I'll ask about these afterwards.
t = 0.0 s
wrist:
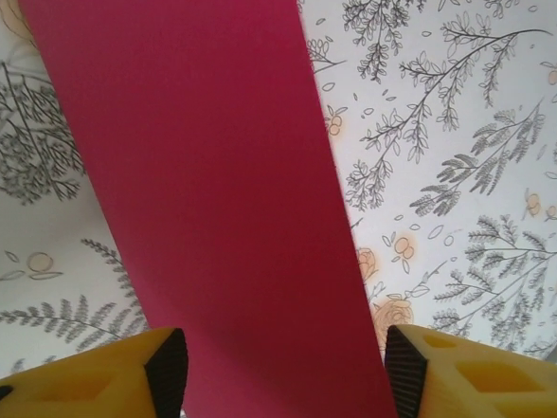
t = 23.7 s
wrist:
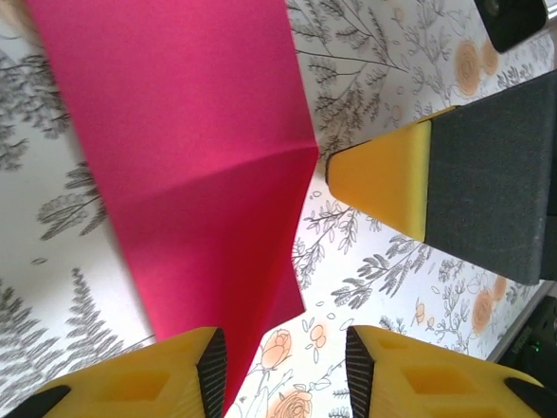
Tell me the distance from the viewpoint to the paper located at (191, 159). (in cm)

~13.4 cm.

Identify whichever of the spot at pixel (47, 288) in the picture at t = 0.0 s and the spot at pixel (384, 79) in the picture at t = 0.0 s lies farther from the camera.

The spot at pixel (384, 79) in the picture at t = 0.0 s.

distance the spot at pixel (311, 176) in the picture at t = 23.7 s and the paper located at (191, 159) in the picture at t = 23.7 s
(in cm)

~6.0 cm.

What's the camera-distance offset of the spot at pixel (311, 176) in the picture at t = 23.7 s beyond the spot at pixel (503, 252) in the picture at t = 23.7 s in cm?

~6.6 cm.

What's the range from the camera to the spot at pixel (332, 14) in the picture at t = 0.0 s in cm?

~15.9 cm.

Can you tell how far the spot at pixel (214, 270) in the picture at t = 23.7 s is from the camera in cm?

~14.3 cm.

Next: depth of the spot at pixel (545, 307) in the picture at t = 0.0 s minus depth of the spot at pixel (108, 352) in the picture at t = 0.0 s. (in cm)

~16.7 cm.

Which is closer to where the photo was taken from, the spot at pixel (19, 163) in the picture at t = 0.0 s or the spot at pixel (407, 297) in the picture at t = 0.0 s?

The spot at pixel (19, 163) in the picture at t = 0.0 s.

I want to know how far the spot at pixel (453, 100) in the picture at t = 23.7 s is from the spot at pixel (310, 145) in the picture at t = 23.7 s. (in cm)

~14.4 cm.

